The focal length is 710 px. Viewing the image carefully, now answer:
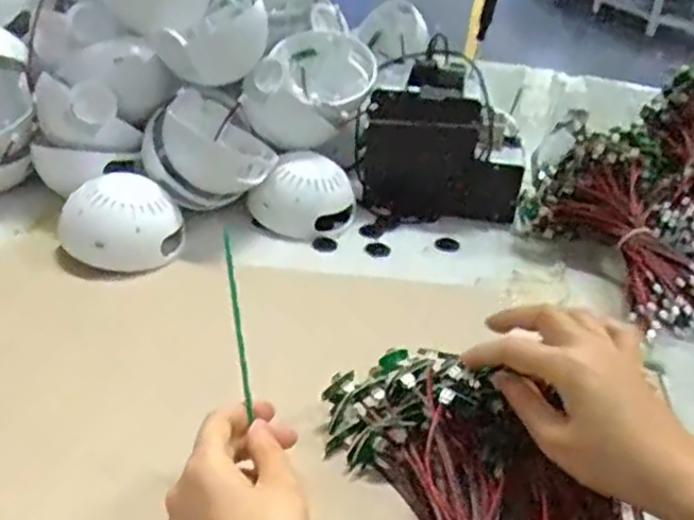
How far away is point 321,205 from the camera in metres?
0.724

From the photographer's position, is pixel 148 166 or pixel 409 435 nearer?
pixel 409 435

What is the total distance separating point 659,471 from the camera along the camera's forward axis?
38.3 centimetres

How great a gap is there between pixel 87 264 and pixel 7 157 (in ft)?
0.517

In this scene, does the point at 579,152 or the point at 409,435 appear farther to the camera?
the point at 579,152

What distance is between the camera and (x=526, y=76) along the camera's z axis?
124.4 centimetres

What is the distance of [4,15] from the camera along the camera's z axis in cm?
75.9

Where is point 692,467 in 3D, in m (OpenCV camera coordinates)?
(0.186, 0.112, 0.381)

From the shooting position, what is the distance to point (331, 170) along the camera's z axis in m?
0.742

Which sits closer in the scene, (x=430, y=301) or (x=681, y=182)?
(x=430, y=301)

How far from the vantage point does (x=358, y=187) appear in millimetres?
803

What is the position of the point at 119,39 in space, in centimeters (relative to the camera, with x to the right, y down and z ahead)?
(-21.7, -21.1, 67.8)

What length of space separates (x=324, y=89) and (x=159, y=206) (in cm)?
25.7

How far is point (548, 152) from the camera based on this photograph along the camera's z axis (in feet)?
2.540

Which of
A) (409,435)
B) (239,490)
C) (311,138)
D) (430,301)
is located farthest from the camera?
(311,138)

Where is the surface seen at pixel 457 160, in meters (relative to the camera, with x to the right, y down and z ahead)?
(0.120, -0.107, 0.767)

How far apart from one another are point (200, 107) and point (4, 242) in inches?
9.07

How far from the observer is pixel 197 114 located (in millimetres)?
727

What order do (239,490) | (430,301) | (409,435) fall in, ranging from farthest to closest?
(430,301)
(409,435)
(239,490)

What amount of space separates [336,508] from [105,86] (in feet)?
1.489

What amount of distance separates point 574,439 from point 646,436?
0.125ft

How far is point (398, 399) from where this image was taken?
0.499 m

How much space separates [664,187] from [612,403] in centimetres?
46.1
